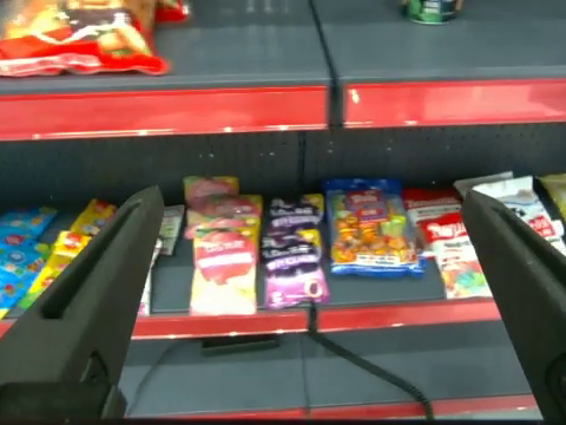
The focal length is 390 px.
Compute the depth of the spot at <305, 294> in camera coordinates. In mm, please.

Around 650 millimetres.

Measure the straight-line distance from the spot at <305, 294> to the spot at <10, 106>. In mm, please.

Around 473 millimetres.

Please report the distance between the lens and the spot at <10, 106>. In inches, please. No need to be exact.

14 inches, roughly.

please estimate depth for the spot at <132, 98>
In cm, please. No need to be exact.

Depth: 35 centimetres.

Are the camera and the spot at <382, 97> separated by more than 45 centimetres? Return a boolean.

false

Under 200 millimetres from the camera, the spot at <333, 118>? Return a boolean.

false

